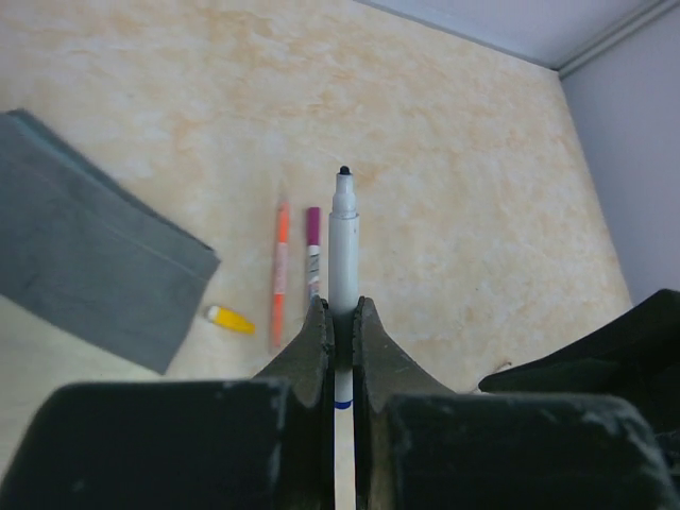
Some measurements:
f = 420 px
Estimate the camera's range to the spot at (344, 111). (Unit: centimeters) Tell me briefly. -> The distance between the lens and the spot at (344, 111) is 47.9 centimeters.
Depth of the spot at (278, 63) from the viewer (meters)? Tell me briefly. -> The spot at (278, 63) appears at a camera distance of 0.446 meters.
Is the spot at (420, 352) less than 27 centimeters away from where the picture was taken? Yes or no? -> No
